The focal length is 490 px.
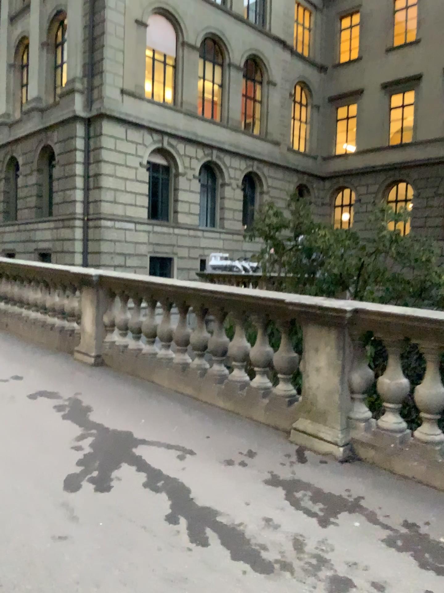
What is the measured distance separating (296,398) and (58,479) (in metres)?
1.87

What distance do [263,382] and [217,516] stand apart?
1573mm

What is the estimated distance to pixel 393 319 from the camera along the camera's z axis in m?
3.14

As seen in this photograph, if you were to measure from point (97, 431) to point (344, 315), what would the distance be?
200 cm

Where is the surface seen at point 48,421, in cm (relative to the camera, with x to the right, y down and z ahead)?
(-134, 102, 382)

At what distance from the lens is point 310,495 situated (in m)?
2.84

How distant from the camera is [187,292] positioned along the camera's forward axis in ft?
15.2

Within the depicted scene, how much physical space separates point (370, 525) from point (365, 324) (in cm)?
126

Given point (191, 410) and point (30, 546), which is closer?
point (30, 546)

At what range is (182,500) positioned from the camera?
2758mm

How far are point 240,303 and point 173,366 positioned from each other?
3.57ft

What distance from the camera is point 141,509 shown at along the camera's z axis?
2.65 meters

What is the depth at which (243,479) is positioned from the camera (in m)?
3.02

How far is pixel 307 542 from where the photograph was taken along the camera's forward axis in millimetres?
2416

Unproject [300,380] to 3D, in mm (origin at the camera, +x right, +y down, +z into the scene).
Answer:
(623, 703, 3859)

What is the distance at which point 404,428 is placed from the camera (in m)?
3.24

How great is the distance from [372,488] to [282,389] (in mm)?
1166

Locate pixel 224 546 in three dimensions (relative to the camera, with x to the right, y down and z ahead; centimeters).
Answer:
(2, 123, 237)

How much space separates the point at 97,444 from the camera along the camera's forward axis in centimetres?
344
